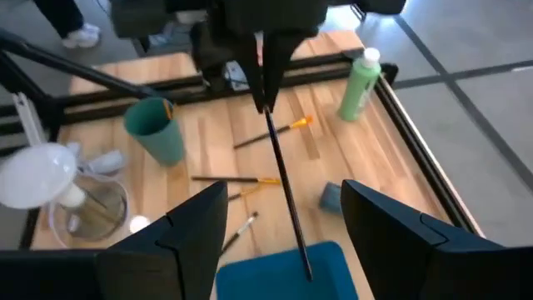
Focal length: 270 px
is the green bottle thinner than 6.6 centimeters across
Answer yes or no.
yes
distance camera the green bottle
about 48.6 centimeters
How far would I have to move to get from the white cap at (371, 54) to the green bottle at (365, 72) in a straight line?
about 3.1 centimeters
